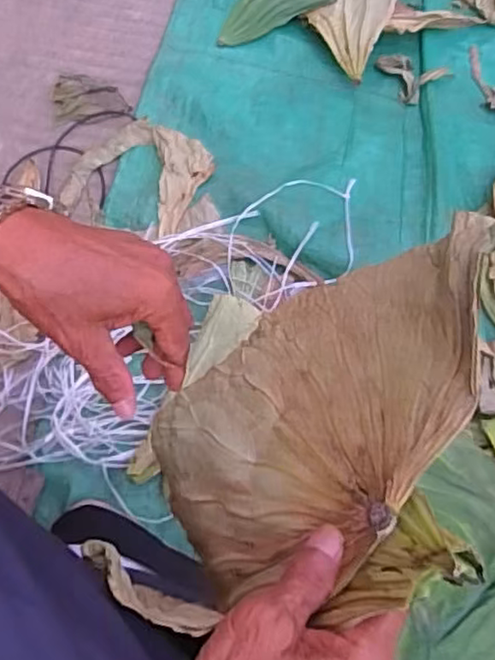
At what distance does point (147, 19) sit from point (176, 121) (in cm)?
19.4

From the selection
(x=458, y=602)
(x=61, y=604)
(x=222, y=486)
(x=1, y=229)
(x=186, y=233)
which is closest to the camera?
(x=1, y=229)

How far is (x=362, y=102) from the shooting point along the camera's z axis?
2.953ft

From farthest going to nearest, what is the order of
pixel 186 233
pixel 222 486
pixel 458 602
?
pixel 186 233, pixel 458 602, pixel 222 486

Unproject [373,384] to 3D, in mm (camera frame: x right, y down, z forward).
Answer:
(71, 29, 364)

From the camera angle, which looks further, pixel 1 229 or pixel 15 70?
pixel 15 70

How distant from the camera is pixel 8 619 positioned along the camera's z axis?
1.031 feet

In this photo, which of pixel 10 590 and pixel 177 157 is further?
pixel 177 157

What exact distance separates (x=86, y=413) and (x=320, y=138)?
0.487 metres

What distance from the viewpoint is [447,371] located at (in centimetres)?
32.2

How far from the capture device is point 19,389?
725mm

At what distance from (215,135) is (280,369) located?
0.538 metres

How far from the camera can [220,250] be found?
78.4 cm

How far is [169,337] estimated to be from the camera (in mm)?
331

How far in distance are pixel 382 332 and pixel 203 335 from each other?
1.272 feet

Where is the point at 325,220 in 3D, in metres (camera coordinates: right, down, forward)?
(0.103, -0.146, 0.815)

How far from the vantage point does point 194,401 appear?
470 millimetres

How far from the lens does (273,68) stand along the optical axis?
35.23 inches

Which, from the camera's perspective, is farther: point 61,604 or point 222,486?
point 222,486

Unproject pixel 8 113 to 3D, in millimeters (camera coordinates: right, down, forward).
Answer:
(-342, -309, 840)

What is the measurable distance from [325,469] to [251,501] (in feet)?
0.170

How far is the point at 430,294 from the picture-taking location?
1.245ft

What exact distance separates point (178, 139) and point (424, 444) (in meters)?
0.633
